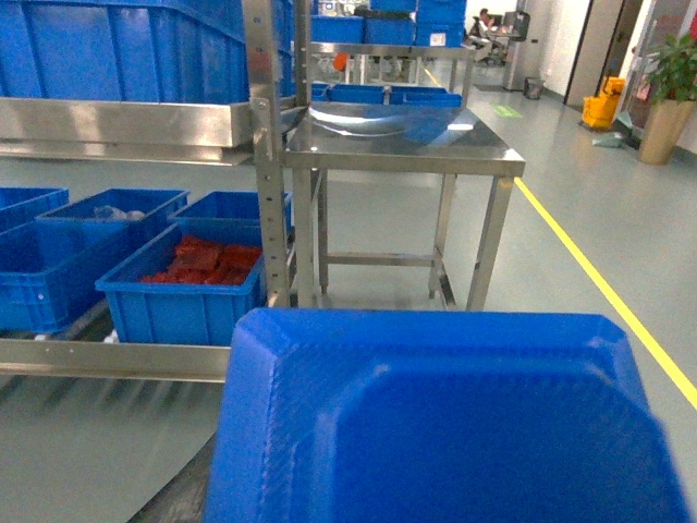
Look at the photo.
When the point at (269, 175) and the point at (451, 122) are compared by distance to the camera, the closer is the point at (269, 175).
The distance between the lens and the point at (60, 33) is 27.9in.
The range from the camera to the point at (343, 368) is 2.8in.
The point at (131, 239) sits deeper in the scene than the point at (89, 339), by 11.9in.
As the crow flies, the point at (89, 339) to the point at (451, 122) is 46.1in.
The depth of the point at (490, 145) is 43.4in.
